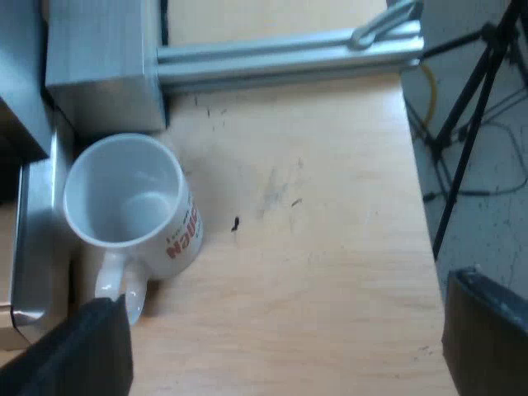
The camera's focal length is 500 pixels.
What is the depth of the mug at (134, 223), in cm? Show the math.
Real size ≈ 11.5 cm
Opposite edges: (115, 135), (147, 282)
Size in the image = √((147 − 115)² + (282 − 135)²) = 150 px
Distance = focal length × real size / size in the image = 500 × 11.5 / 150 = 38.3 cm
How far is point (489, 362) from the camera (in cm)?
9.3
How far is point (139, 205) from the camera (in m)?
0.424
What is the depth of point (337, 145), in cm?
45.5
